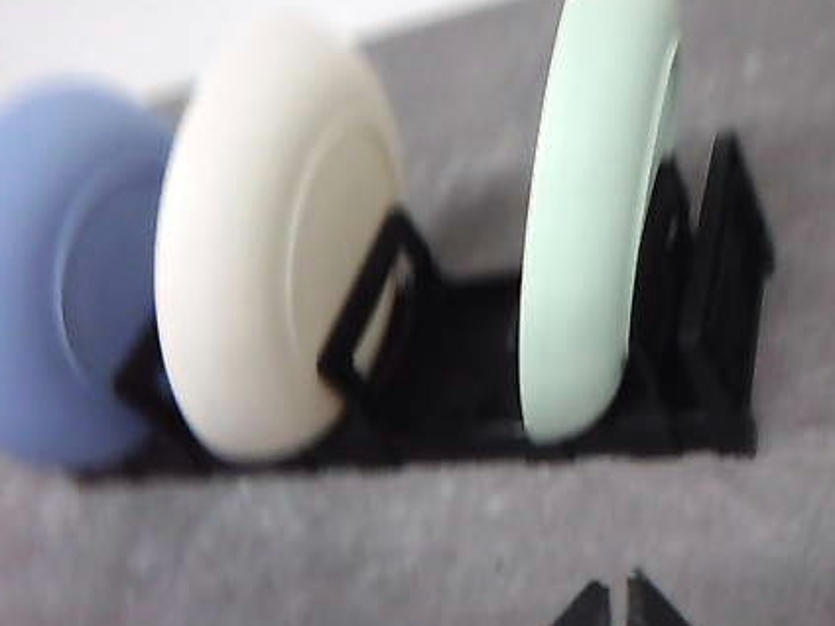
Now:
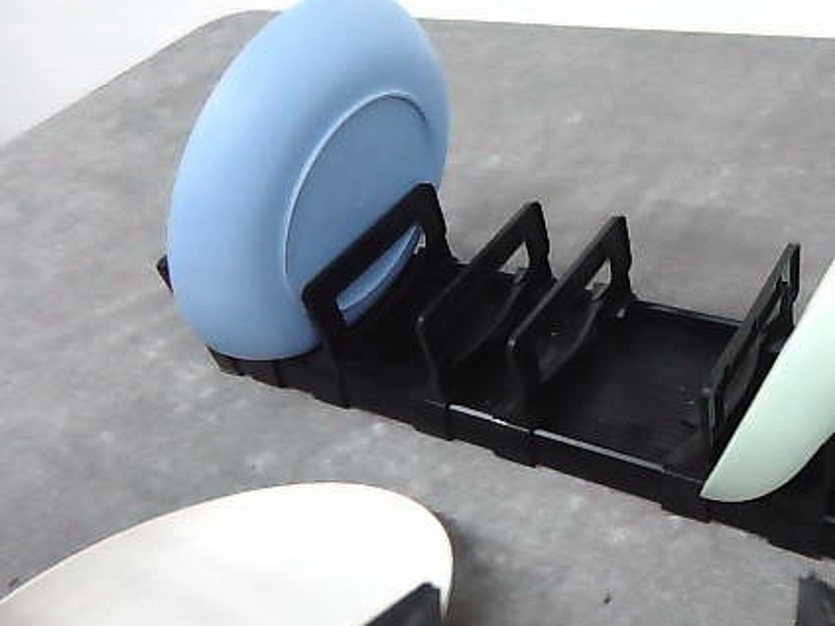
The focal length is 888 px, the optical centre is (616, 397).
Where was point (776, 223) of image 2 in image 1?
hidden
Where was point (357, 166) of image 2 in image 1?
[118, 243]
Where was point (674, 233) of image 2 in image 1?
[475, 205]
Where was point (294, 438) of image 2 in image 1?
[164, 528]
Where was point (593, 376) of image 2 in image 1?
[433, 366]
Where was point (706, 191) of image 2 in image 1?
[494, 156]
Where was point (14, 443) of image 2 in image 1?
out of view
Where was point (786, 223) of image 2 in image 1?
hidden
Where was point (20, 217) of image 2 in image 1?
out of view
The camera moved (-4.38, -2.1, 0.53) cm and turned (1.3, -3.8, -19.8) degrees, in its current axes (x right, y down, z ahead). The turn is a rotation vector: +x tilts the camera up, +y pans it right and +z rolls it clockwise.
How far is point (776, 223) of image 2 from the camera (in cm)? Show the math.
Same point in image 1: hidden, so can't triangulate
Depth by eye: about 54.4 cm
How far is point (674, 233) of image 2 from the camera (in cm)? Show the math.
Same point in image 1: (475, 205)
Lens distortion: small
With the camera's turn undone = (475, 205) rotated by (-1.3, 3.8, 19.8) degrees = (603, 201)
Parallax in x = 603 - 674 = -71 px
Pixels from centre = 603 - 616 = -13 px
Depth = (focal length * move right - pixels from centre * move ahead) / parallax = (888 * (-4.38) - (-13) * 0.53) / (-71) = (-3889.44 - (-6.89)) / (-71) = -3882.55 / (-71) = 54.7 cm
